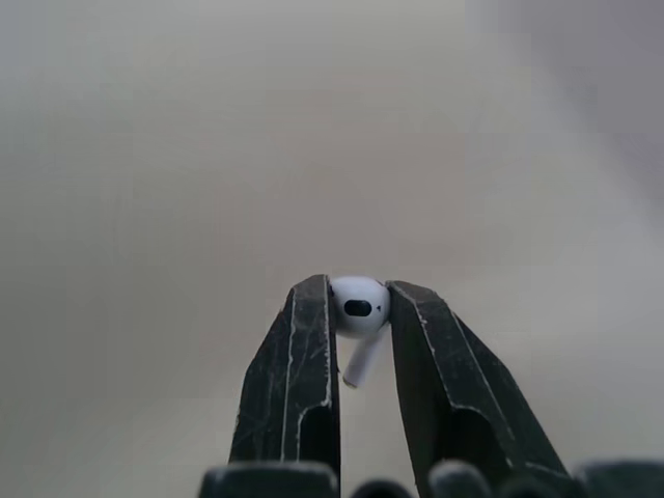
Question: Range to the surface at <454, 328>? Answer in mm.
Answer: About 73 mm from the camera.

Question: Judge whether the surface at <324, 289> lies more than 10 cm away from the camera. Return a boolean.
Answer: false

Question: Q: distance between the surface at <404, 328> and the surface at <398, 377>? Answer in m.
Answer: Just about 0.010 m.

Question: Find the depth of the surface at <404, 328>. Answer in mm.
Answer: The surface at <404, 328> sits about 86 mm away.

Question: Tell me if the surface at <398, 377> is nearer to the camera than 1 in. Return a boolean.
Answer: false

